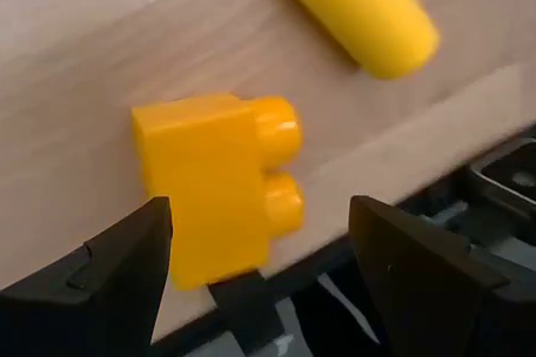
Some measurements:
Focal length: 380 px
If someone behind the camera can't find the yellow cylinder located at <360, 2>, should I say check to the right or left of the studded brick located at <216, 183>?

Right.

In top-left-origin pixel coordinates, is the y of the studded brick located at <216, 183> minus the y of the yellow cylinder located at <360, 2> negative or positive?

Positive.

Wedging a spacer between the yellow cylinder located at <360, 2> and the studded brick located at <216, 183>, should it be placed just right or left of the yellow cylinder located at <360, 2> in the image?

Left.

